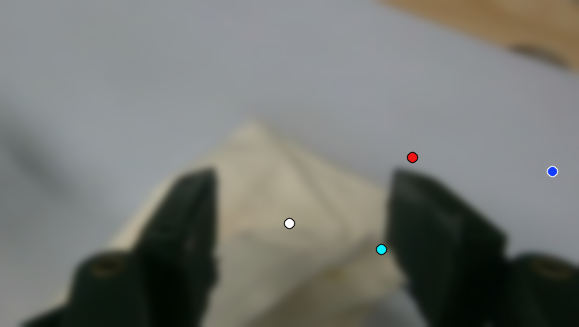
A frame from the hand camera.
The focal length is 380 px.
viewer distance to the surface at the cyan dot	0.190 m
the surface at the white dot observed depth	0.202 m
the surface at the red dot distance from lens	0.219 m
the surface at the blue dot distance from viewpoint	0.208 m
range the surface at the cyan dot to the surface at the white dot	0.049 m
